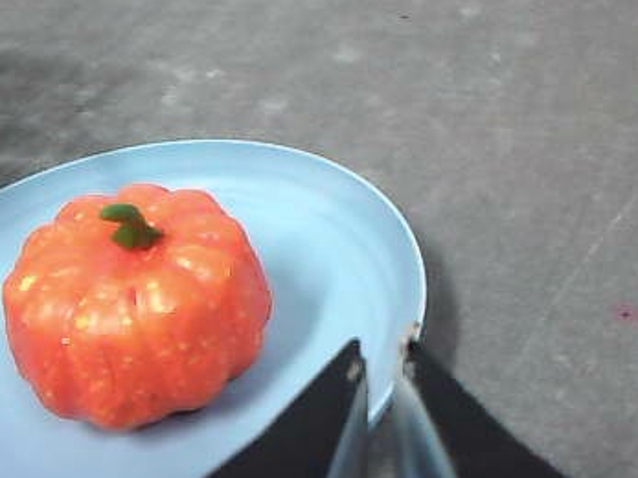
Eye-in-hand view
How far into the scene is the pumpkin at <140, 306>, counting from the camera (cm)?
24 cm.
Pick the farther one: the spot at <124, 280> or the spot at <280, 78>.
The spot at <280, 78>.
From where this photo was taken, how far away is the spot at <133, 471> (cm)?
26 cm.
